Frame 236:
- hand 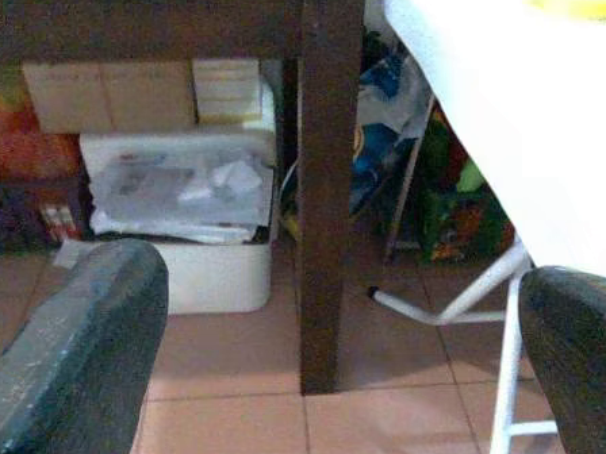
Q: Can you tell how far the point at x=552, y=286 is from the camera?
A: roughly 9.1 cm
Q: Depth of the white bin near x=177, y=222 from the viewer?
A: roughly 93.9 cm
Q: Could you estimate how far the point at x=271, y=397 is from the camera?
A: roughly 96.0 cm
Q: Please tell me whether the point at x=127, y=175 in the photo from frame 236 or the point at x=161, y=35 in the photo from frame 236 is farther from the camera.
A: the point at x=127, y=175 in the photo from frame 236
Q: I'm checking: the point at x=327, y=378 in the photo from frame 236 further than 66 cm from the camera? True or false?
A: true
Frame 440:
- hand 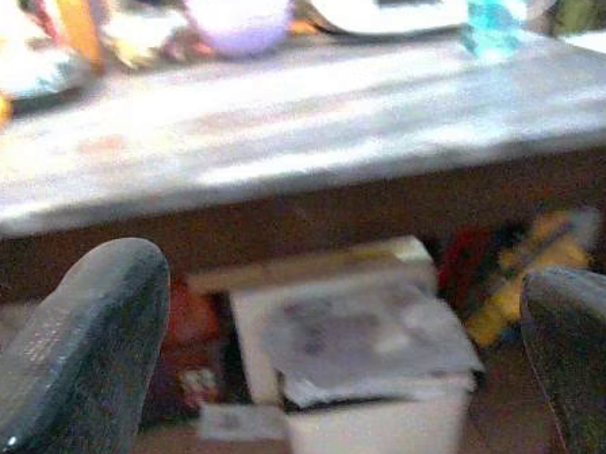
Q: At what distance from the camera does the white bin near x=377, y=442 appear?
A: roughly 89.6 cm
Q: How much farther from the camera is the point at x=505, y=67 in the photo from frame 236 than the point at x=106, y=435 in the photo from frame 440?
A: 25.3 cm
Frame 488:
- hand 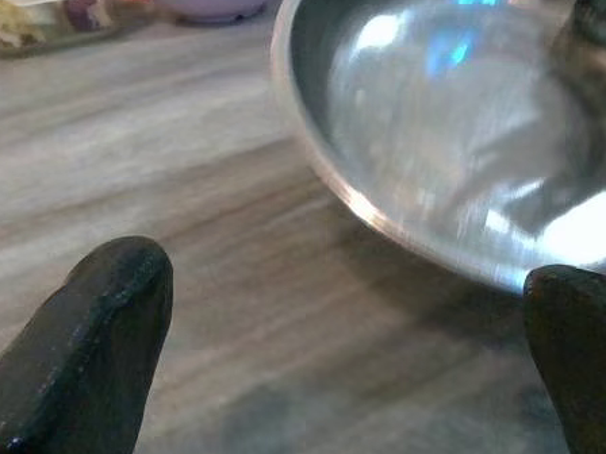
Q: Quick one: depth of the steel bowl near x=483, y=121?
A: roughly 18.9 cm
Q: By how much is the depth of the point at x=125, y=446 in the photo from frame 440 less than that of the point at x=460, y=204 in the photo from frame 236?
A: 98.2 cm
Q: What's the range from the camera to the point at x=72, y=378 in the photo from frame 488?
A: roughly 6.2 cm
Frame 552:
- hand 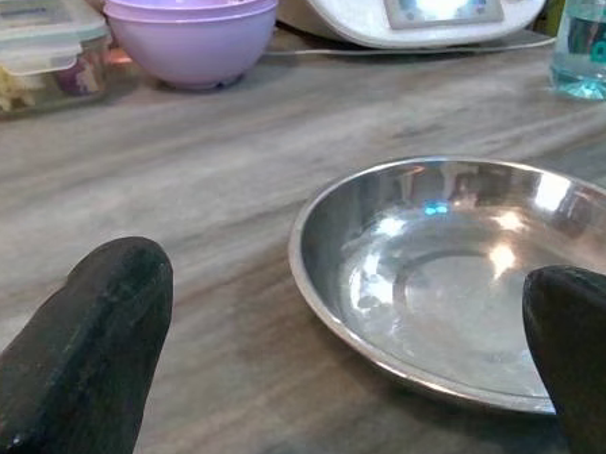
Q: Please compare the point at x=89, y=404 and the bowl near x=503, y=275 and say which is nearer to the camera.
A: the point at x=89, y=404
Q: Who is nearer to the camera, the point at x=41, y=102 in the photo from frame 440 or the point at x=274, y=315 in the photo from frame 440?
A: the point at x=41, y=102 in the photo from frame 440
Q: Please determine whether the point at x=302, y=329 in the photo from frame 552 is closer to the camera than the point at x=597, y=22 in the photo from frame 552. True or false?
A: true
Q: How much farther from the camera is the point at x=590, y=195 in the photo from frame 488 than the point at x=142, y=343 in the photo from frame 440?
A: 8.7 cm
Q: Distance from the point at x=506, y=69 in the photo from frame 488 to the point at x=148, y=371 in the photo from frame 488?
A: roughly 16.7 cm
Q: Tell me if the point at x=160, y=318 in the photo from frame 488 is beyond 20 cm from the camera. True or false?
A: false
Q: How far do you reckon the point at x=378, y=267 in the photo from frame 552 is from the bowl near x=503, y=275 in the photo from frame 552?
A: roughly 5.3 cm
